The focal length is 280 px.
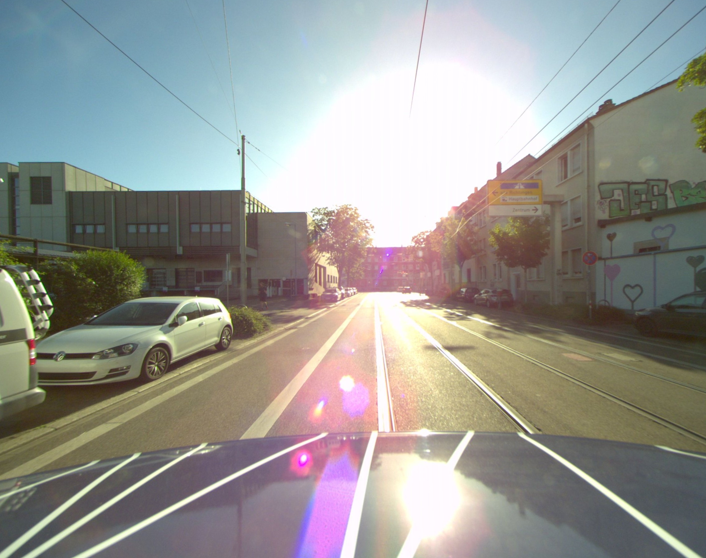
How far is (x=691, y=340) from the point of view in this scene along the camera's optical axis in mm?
6834

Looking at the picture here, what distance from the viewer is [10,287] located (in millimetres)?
3509

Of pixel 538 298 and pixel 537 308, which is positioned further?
pixel 538 298

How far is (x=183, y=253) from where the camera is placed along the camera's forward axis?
122ft

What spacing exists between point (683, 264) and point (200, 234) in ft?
137

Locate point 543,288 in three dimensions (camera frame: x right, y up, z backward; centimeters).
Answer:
(1384, -71, -1956)

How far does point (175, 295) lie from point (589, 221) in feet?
151

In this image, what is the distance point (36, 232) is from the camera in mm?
38121

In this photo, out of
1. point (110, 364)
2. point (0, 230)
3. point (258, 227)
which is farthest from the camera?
point (258, 227)

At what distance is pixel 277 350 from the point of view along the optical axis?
8129 mm

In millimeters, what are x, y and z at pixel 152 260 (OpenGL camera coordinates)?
(-27145, 2403, -41405)

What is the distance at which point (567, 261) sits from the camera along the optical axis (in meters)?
17.2

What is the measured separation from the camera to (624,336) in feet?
29.7

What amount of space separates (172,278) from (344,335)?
3942cm

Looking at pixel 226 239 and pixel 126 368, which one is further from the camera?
pixel 226 239

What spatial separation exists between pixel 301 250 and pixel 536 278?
28.6 m

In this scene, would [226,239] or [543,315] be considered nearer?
[543,315]

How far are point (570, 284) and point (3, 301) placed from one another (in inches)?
859

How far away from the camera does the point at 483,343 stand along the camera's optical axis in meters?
7.83

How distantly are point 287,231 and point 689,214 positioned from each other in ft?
122

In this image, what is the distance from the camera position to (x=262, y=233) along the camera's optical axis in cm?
4028

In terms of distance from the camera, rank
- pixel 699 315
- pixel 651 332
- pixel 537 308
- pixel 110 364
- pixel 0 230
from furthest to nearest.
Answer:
pixel 0 230, pixel 537 308, pixel 651 332, pixel 699 315, pixel 110 364

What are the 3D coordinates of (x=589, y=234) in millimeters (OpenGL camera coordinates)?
(13296, 2506, -15051)
